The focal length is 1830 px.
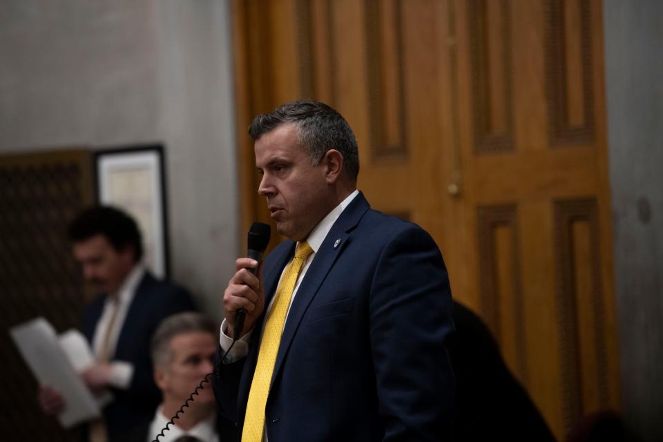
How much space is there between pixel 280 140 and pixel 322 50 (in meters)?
4.90

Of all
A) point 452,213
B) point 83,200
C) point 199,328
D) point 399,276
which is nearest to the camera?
point 399,276

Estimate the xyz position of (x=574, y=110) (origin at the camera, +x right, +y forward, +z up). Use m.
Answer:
(1.02, 7.72, 0.46)

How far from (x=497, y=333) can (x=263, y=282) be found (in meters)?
3.52

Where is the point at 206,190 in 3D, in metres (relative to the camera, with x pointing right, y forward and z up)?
(-0.63, 9.30, 0.15)

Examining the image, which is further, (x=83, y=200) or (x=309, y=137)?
(x=83, y=200)

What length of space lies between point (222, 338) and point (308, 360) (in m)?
0.50

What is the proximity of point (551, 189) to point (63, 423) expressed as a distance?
7.99 feet

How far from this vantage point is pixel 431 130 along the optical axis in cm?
843

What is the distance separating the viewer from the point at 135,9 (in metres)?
9.68

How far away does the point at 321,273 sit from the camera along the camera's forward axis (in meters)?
4.20

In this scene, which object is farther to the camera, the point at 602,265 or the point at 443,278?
the point at 602,265

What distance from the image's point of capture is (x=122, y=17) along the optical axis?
973 centimetres

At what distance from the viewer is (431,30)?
8430mm

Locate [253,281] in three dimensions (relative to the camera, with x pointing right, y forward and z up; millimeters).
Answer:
(-178, 4184, -138)

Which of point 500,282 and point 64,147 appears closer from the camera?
point 500,282

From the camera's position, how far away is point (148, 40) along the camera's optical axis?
9.65 meters

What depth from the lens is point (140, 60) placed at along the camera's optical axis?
381 inches

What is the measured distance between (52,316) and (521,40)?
337 centimetres

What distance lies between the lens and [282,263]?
4664mm

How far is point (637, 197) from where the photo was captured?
711cm

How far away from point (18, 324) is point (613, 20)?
4242mm

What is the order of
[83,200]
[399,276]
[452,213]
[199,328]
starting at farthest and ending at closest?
1. [83,200]
2. [452,213]
3. [199,328]
4. [399,276]
